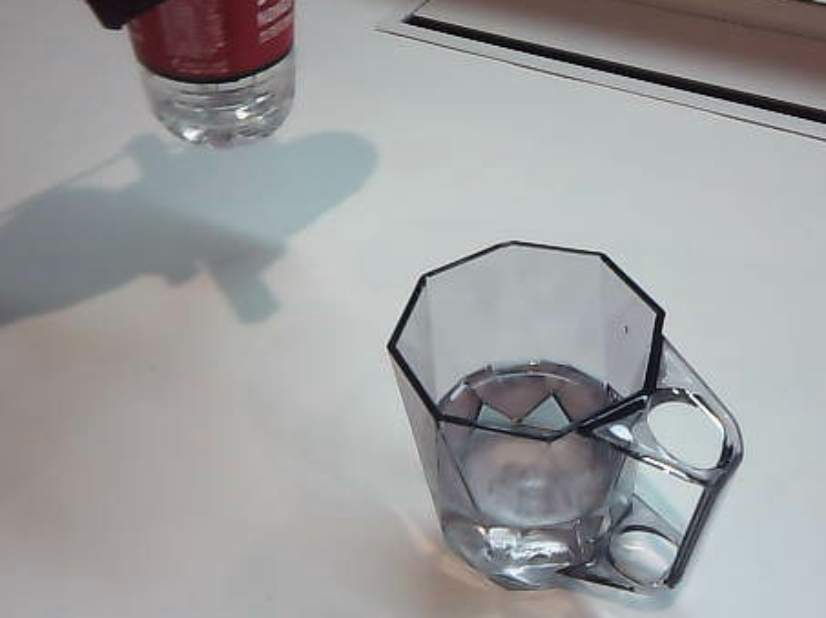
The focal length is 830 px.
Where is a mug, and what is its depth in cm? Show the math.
Pixel: (535, 361)
Endpoints: (521, 243), (622, 590)
Size in the image = √((622 - 521)² + (590 - 243)²) = 361 px
Real size ≈ 12.6 cm
Depth = focal length · real size / size in the image = 830 · 12.6 / 361 = 29.0 cm
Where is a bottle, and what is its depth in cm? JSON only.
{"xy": [216, 46], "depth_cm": 32.5}
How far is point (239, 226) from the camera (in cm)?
45.3
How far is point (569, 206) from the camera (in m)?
0.446
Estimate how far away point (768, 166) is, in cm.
45.6
